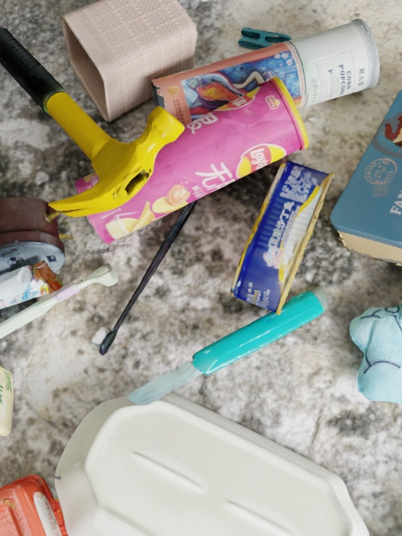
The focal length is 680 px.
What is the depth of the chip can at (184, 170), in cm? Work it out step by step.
Opposite edges: (86, 217), (299, 114)
True size across the view ≈ 22.1 cm
Size in pixels = sqrt((299 - 86)^2 + (217 - 114)^2) = 237 px
Depth = focal length * true size / size in pixels = 680 * 22.1 / 237 = 63.4 cm
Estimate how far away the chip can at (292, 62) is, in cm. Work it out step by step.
Opposite edges: (168, 111), (377, 49)
True size across the view ≈ 21.8 cm
Size in pixels = sqrt((377 - 168)^2 + (111 - 49)^2) = 218 px
Depth = focal length * true size / size in pixels = 680 * 21.8 / 218 = 68.0 cm
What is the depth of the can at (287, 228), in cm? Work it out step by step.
Opposite edges: (306, 166), (253, 304)
True size across the view ≈ 13.6 cm
Size in pixels = sqrt((306 - 253)^2 + (304 - 166)^2) = 148 px
Depth = focal length * true size / size in pixels = 680 * 13.6 / 148 = 62.5 cm
